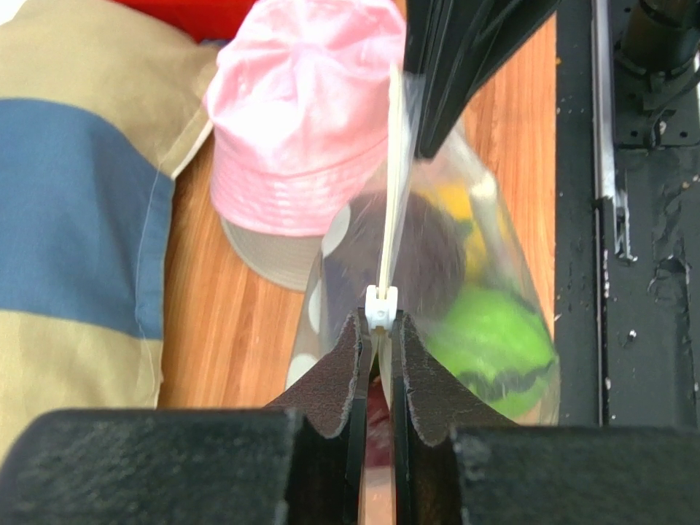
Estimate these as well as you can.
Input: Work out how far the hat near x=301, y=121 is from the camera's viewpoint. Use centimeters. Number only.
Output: 32.7
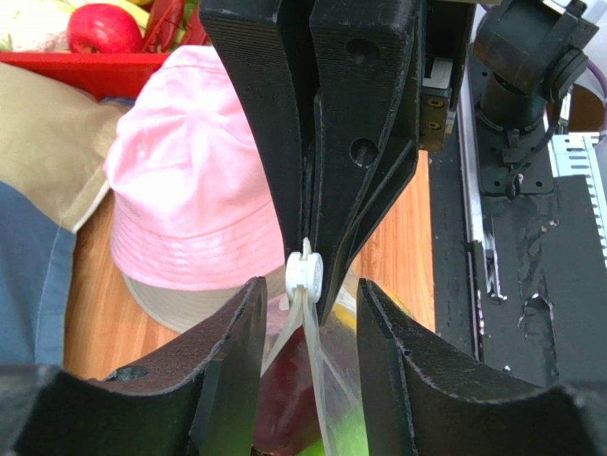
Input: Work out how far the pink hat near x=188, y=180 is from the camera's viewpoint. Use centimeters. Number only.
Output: 33.3
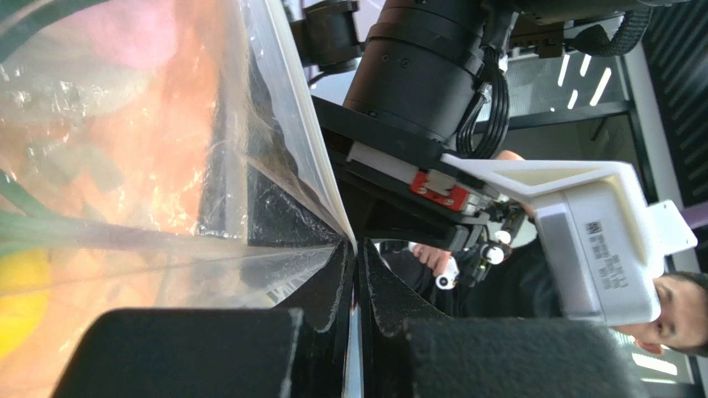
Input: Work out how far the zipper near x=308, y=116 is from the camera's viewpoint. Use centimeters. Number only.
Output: 14.4
